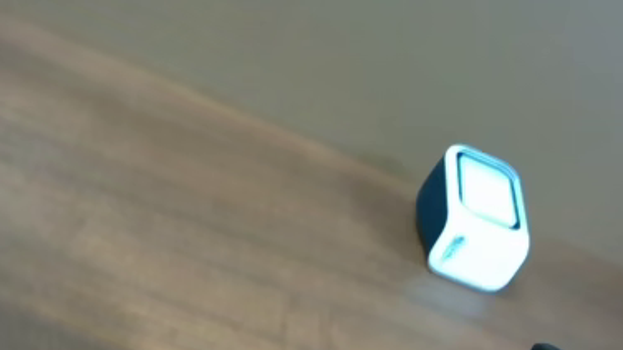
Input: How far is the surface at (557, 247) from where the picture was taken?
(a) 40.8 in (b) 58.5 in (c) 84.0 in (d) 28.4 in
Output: d
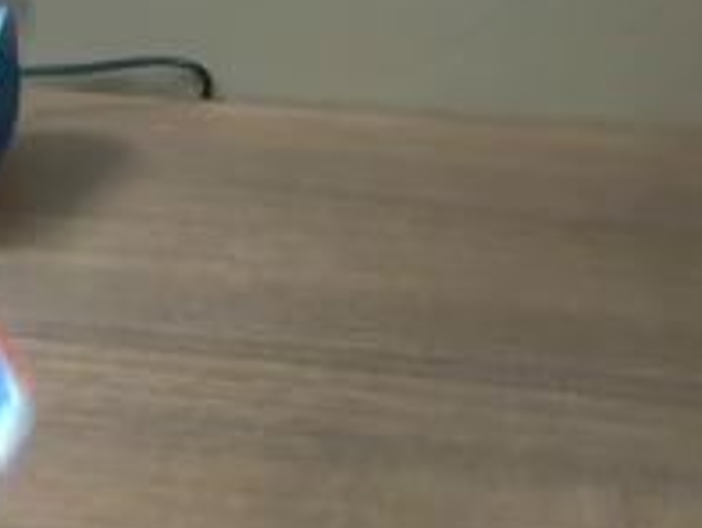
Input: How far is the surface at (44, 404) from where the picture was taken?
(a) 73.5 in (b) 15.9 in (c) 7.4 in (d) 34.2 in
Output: b
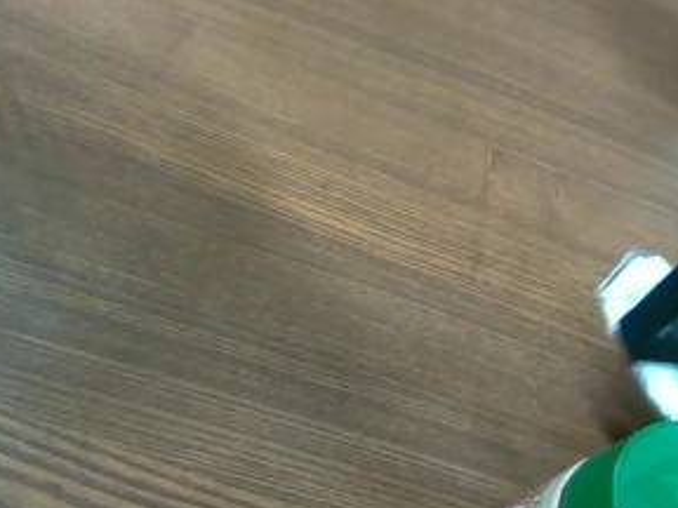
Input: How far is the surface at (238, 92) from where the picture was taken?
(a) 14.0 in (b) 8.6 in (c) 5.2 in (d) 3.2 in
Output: a
